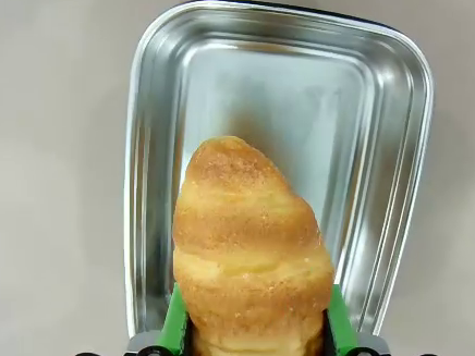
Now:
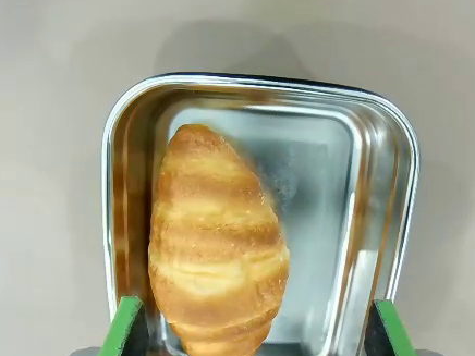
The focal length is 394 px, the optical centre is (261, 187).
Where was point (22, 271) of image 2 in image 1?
[26, 216]
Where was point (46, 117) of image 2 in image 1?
[64, 55]
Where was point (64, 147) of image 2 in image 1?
[81, 85]
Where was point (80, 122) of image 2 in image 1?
[99, 60]
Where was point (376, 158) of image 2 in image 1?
[389, 100]
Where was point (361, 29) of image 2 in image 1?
out of view
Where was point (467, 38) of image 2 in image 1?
[473, 0]
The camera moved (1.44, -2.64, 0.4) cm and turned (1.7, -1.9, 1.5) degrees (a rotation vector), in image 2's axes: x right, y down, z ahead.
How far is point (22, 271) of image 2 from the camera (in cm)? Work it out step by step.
In image 1: (26, 216)
Lens distortion: too large to triangulate
Depth by eye ≈ 22.2 cm
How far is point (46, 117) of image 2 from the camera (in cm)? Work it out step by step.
In image 1: (64, 55)
Lens distortion: too large to triangulate
Depth by eye ≈ 19.5 cm
